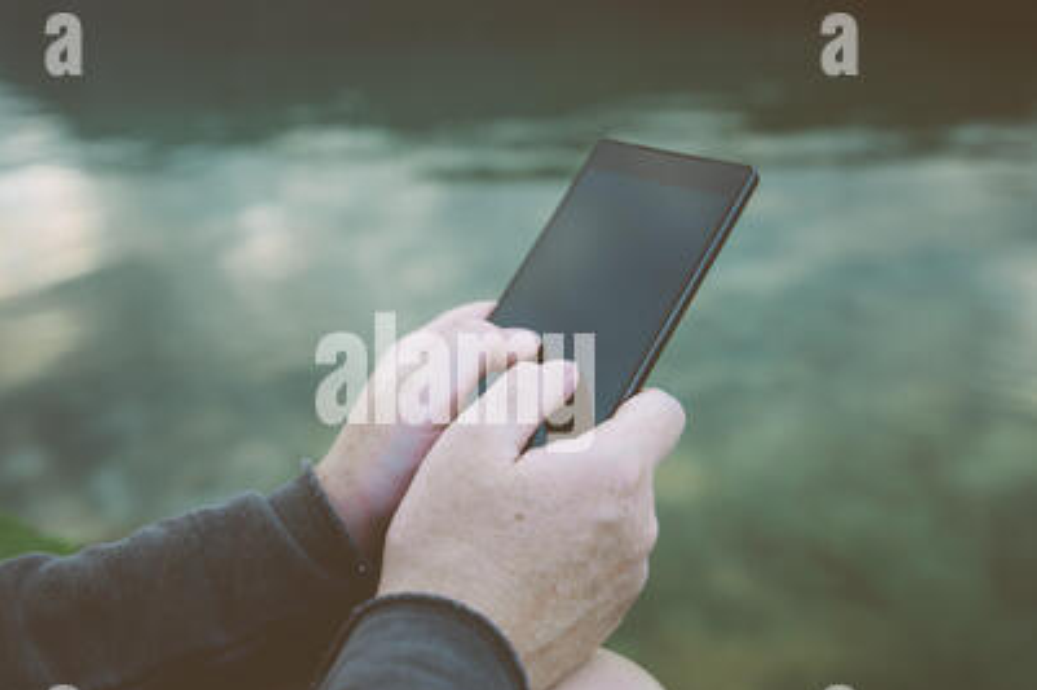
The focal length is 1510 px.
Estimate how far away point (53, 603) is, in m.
0.471
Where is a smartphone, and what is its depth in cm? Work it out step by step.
Location: (624, 264)
Edge pixels: (536, 440), (689, 156)
Apparent size = √((689 − 536)² + (440 − 156)²) = 323 px
Physical size ≈ 12.5 cm
Depth = focal length × physical size / apparent size = 1510 × 12.5 / 323 = 58.4 cm
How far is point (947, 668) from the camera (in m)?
0.694
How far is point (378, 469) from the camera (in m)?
0.514
